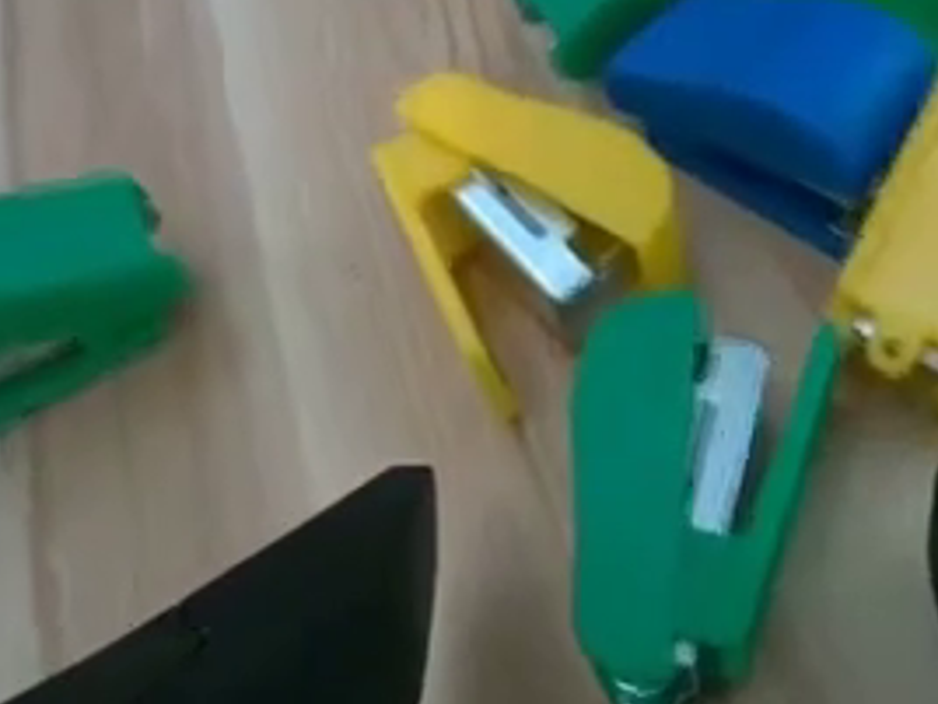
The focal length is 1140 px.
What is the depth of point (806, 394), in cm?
10.9
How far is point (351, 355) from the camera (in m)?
0.138
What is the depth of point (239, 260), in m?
0.149
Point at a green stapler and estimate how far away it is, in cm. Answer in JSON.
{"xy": [666, 499], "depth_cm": 10.3}
